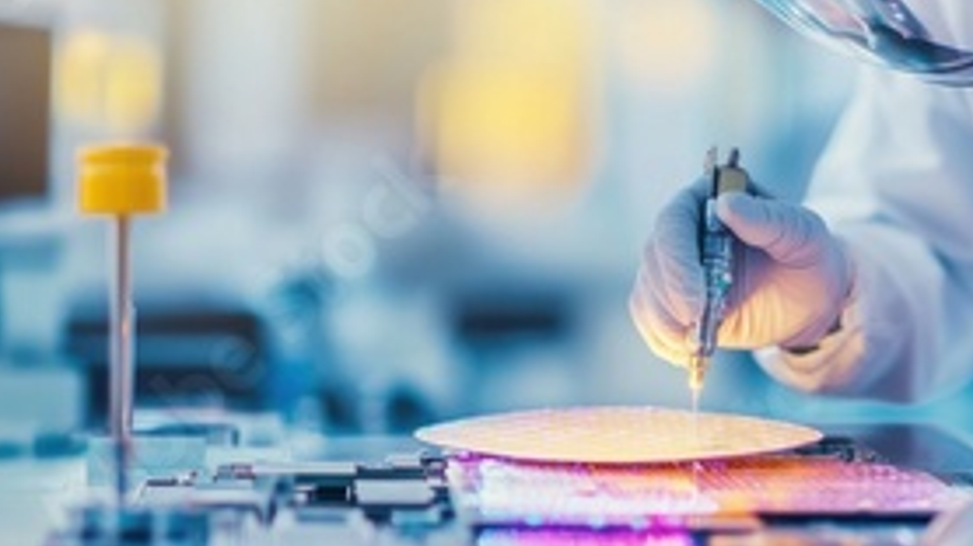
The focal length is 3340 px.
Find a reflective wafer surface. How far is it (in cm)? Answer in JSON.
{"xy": [617, 435], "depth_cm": 172.7}
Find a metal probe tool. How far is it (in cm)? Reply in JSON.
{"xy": [715, 264], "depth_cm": 173.9}
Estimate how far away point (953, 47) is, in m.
1.684
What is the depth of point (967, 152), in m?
2.154
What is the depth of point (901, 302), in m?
2.085
